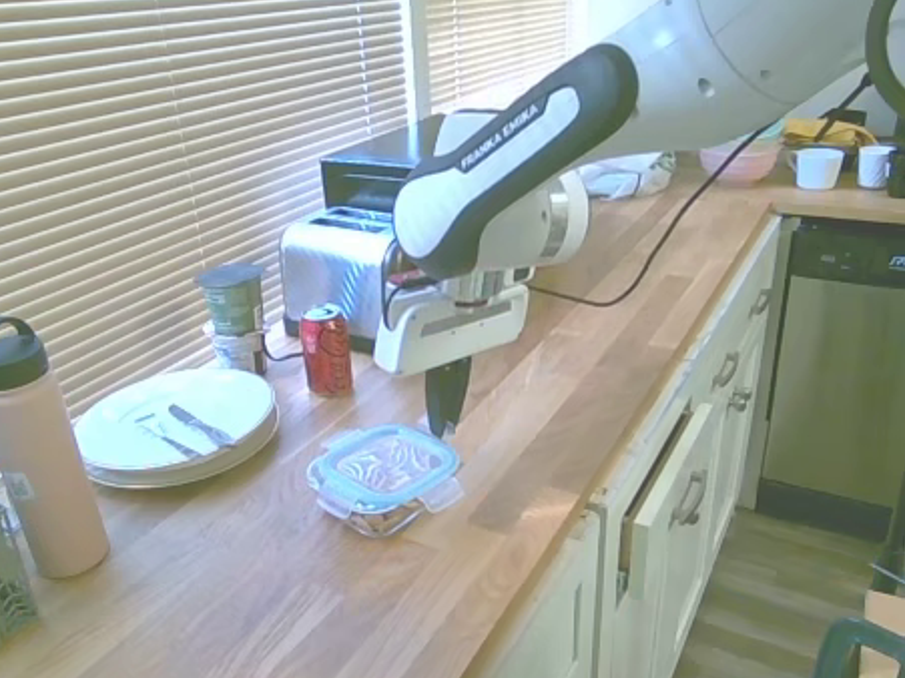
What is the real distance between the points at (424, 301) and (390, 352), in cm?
5.9
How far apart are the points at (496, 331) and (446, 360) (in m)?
0.08
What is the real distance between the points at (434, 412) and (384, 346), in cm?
13.2
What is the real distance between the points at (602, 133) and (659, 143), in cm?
4.0
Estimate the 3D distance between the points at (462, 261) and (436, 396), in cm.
25.1
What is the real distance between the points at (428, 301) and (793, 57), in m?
0.40
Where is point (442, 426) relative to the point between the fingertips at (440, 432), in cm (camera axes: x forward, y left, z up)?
-2.0, -0.2, 0.8
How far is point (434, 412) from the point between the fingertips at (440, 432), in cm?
3.1
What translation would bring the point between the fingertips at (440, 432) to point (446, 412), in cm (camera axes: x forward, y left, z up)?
-2.6, -0.6, 2.4
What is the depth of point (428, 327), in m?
0.78
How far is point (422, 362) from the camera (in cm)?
78.8
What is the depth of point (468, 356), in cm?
85.1
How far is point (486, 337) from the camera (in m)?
0.85
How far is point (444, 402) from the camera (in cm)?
85.1
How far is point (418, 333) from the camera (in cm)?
76.9
